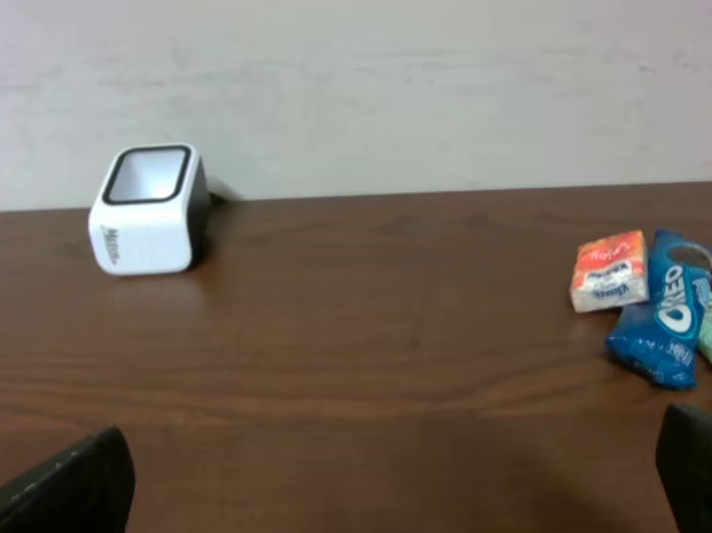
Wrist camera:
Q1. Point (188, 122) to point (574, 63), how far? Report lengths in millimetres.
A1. Best guess: 420 mm.

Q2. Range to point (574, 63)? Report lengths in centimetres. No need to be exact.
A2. It's 54 cm away.

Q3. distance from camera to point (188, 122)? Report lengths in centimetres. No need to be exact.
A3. Approximately 59 cm.

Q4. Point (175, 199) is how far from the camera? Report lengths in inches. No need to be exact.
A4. Somewhere near 19 in.

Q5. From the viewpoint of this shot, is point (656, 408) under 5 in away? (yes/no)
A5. no

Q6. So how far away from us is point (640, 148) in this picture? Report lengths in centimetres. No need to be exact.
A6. About 58 cm from the camera.

